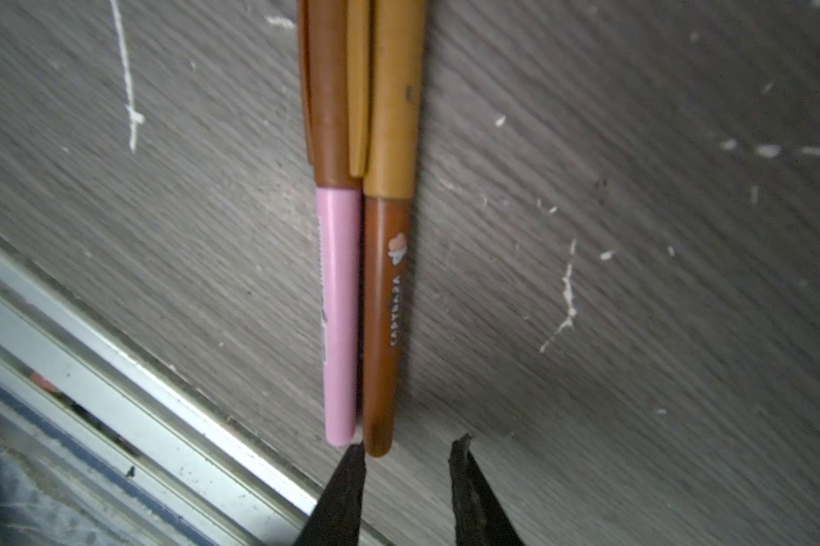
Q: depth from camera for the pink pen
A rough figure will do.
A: 7 centimeters
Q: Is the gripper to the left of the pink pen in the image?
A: nope
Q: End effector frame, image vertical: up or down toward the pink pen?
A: up
